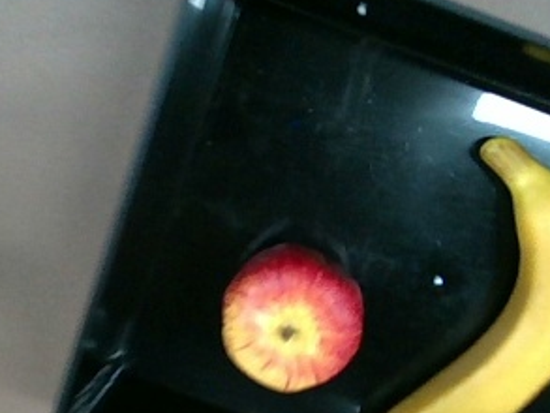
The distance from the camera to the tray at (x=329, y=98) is 37.5 cm.
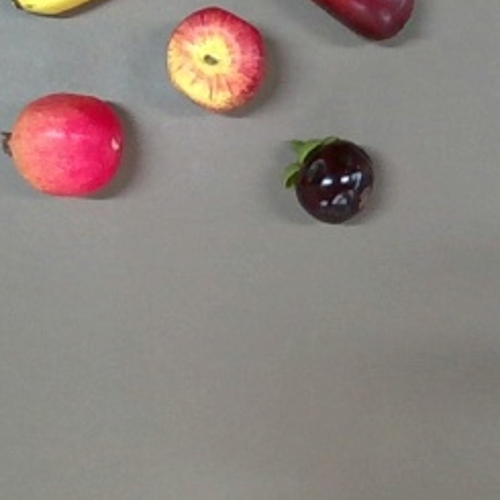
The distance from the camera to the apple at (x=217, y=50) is 54.3 cm.
